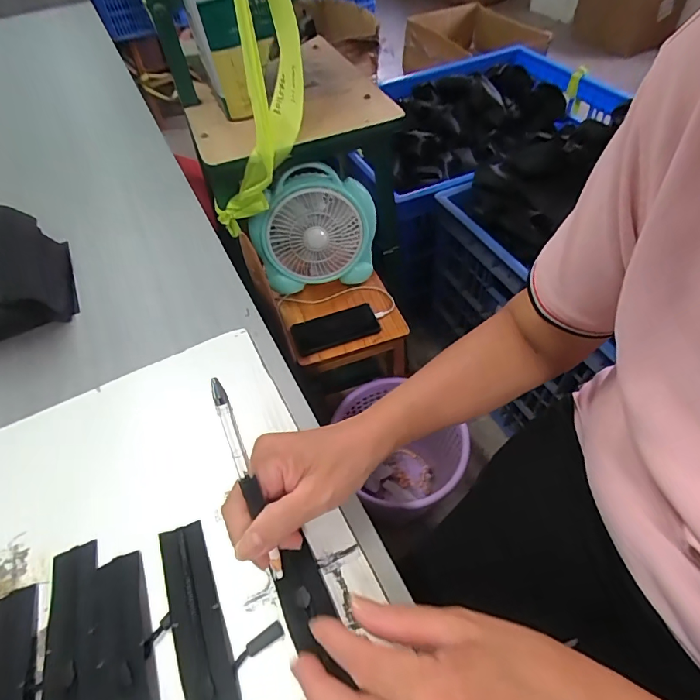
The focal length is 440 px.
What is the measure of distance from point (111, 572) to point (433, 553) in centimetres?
31.7

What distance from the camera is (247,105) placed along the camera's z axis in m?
0.72

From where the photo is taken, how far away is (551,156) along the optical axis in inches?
36.31

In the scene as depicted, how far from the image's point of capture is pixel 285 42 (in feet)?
2.36

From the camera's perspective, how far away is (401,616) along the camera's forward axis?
24.7 centimetres

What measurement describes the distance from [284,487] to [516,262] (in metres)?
0.74

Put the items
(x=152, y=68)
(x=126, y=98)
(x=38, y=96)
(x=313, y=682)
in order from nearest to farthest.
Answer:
(x=313, y=682) → (x=126, y=98) → (x=38, y=96) → (x=152, y=68)

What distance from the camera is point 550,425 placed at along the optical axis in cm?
49.1

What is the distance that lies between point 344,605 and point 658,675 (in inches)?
11.64

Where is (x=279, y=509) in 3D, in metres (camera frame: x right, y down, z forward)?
(-0.045, 0.101, 0.282)

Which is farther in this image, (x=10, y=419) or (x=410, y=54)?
(x=410, y=54)

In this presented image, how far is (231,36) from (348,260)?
409 mm

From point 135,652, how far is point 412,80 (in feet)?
5.13

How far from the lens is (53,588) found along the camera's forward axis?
317 mm

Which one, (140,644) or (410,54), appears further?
(410,54)

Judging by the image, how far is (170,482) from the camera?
0.36 meters

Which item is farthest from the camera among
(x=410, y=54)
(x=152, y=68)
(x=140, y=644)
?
(x=152, y=68)

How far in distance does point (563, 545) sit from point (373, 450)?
10.79 inches

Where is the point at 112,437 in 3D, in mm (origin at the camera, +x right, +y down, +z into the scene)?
(-207, 76, 386)

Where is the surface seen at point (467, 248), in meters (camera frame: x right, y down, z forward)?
(0.255, -0.219, 0.959)

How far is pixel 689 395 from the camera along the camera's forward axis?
26.0cm

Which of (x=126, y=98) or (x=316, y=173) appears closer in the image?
(x=316, y=173)

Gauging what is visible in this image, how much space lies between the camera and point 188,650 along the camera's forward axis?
0.929 ft
